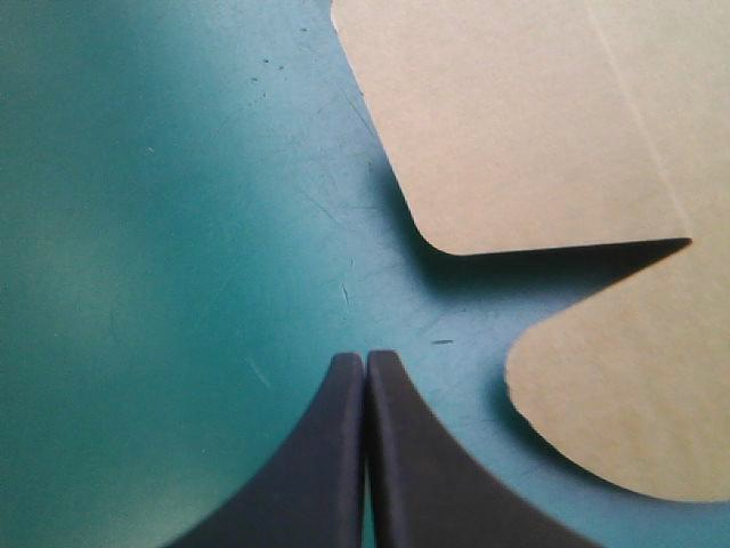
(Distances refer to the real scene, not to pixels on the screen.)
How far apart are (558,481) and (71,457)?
8.56 inches

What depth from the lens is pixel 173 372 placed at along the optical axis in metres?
0.272

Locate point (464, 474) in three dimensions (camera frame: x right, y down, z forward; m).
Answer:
(0.013, 0.029, 0.073)

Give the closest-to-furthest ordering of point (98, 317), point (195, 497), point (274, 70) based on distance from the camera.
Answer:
1. point (195, 497)
2. point (98, 317)
3. point (274, 70)

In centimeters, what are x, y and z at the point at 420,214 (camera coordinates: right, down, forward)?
(2.6, -1.4, 24.3)

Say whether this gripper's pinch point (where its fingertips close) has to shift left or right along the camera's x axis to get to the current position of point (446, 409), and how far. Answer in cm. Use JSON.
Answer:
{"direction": "right", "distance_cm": 3.7}

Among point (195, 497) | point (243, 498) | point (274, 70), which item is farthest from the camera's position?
point (274, 70)

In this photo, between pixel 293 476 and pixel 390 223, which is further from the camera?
pixel 390 223

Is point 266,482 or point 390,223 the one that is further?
point 390,223

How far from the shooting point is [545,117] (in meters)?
0.247

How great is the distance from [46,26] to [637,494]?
41.4cm

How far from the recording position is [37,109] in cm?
33.8

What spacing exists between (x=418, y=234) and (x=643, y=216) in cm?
10.1

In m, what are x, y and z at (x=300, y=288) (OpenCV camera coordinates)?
(-0.030, 0.021, 0.280)

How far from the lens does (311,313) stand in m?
0.275

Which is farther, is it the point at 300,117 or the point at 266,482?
the point at 300,117

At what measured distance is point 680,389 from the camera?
9.02 inches

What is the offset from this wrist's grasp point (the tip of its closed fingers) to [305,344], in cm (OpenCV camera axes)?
(-2.8, 1.6, 15.0)

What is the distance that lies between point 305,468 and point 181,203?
0.825 ft

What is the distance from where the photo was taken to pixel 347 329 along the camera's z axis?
0.270 m

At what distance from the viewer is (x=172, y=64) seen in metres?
0.339

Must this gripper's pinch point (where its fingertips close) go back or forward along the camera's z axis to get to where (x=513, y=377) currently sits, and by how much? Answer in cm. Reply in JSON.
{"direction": "forward", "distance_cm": 12.1}

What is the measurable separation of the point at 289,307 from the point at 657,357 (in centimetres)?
16.3

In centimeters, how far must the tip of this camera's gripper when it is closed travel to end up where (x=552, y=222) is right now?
14.9

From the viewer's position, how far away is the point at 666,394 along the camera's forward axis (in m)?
0.230

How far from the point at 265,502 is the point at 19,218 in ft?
0.997

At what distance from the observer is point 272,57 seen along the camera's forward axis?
0.333 metres
